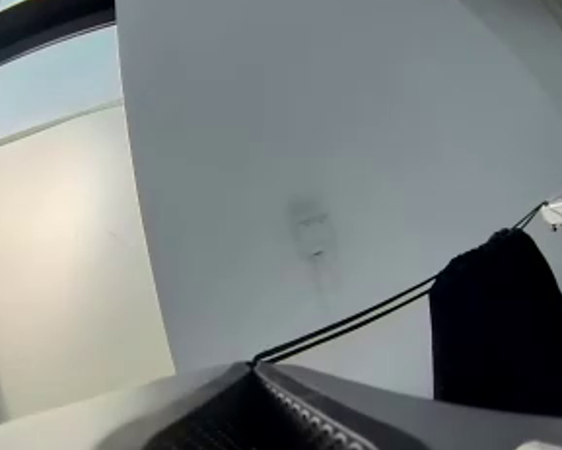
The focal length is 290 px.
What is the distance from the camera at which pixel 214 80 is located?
2.367ft

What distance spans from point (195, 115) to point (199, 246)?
334 millimetres

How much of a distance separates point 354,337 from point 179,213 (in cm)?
49.5

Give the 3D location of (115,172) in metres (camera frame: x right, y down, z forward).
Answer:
(-0.623, -0.199, 0.992)

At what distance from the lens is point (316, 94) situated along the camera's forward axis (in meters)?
0.76

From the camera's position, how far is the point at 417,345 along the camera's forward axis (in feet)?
2.19

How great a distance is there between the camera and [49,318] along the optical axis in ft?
2.81

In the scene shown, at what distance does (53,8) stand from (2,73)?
1.382 ft

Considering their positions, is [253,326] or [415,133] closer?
[253,326]

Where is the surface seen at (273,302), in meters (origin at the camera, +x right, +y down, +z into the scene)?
(-0.016, 0.174, 0.641)

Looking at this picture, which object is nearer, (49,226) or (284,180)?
(284,180)

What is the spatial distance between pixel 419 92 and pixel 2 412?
6.257 ft

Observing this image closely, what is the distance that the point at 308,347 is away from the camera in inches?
24.74

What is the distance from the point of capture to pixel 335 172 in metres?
0.72

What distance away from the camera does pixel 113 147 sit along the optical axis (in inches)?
39.74

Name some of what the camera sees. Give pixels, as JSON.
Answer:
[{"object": "cord", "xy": [376, 308]}, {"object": "bag", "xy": [504, 326]}]

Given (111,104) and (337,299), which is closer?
(337,299)

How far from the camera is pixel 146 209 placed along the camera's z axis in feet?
2.04
